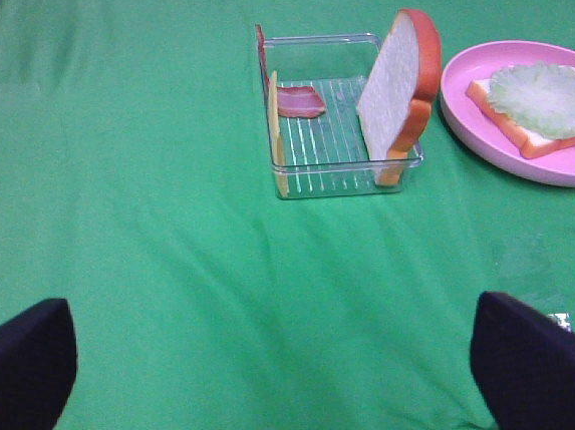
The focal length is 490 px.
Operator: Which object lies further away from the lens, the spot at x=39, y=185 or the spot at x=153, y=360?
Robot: The spot at x=39, y=185 is more distant.
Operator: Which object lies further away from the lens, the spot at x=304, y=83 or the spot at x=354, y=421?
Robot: The spot at x=304, y=83 is more distant.
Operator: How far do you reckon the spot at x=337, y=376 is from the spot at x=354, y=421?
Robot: Around 32 millimeters, point to point.
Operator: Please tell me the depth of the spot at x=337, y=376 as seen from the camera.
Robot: Approximately 364 millimeters.
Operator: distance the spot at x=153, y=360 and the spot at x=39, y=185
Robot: Roughly 209 millimeters in a straight line.
